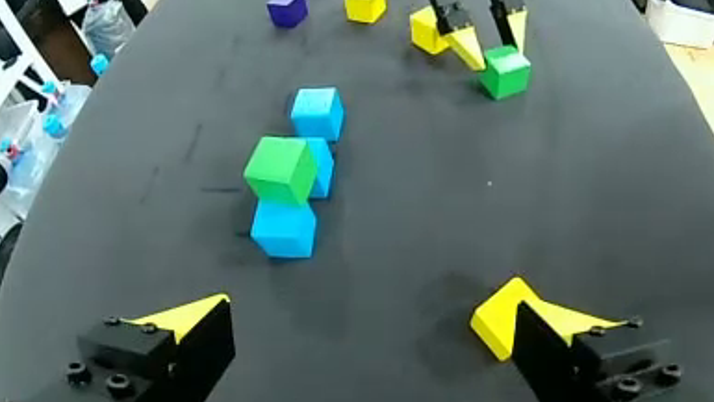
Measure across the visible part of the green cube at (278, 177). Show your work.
Actual size ≈ 3.6 cm
Edges: (275, 200), (285, 138)
Size in pixels = sqrt((285 - 275)^2 + (200 - 138)^2) = 63 px
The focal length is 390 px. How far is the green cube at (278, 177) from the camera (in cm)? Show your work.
Depth = focal length * actual size / size in pixels = 390 * 3.6 / 63 = 22.3 cm
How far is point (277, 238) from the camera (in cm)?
22.2
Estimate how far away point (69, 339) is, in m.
0.215
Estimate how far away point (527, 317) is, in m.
0.093
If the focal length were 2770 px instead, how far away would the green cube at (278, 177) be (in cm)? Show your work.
Depth = focal length * actual size / size in pixels = 2770 * 3.6 / 63 = 158.3 cm
